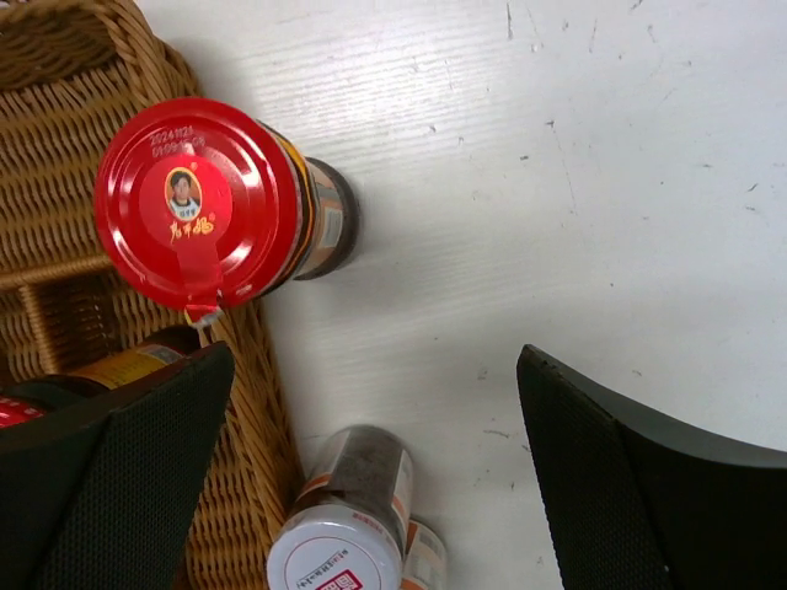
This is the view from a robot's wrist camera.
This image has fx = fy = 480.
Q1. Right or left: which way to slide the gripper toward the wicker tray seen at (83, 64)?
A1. left

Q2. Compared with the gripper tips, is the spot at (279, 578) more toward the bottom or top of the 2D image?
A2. bottom

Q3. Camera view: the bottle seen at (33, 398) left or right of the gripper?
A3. left

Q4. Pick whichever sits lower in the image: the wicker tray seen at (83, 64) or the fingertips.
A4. the fingertips

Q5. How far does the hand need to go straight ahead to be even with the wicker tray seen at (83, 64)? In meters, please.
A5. approx. 0.184m

